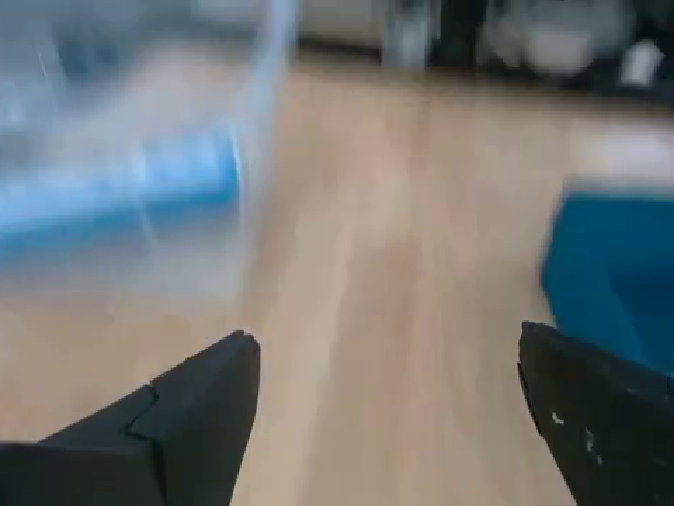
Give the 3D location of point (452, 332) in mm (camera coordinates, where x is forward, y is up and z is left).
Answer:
(292, -51, -75)

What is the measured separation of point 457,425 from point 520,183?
241 millimetres

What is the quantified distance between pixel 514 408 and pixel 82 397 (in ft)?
0.80

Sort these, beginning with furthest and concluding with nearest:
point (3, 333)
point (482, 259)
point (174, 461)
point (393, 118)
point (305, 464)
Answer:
point (393, 118), point (482, 259), point (3, 333), point (305, 464), point (174, 461)

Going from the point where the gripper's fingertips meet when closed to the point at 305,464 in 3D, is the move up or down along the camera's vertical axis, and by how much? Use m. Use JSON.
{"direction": "down", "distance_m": 0.089}

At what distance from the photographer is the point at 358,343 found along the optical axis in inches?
11.13

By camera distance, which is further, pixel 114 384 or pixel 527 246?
pixel 527 246

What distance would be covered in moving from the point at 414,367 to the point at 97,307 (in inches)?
7.95

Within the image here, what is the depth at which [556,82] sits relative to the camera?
519 millimetres

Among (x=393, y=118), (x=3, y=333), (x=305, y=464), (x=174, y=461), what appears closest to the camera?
(x=174, y=461)

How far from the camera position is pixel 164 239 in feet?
1.07

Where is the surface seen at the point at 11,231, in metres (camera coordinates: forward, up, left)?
(0.286, 0.014, 0.204)

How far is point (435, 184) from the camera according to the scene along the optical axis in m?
0.39

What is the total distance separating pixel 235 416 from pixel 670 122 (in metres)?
0.60

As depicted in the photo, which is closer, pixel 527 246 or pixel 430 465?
pixel 430 465

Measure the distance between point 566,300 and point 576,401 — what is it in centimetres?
22.8

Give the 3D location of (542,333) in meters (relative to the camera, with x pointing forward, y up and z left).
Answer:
(0.094, -0.017, -0.043)

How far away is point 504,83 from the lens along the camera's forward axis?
0.53 meters

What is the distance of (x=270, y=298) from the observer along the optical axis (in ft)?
0.99

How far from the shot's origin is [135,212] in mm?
310

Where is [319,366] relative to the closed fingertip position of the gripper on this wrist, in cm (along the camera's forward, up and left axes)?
(16.1, -4.7, 2.2)

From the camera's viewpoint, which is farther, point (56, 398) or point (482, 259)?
point (482, 259)

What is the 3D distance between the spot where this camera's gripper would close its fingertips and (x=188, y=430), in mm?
54

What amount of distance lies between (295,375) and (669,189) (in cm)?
38.9

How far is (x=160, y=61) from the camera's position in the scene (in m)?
0.51

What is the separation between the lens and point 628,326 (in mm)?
221

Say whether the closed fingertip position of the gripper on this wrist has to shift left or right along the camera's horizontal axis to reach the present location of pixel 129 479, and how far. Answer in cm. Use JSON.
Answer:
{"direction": "left", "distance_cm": 3.6}
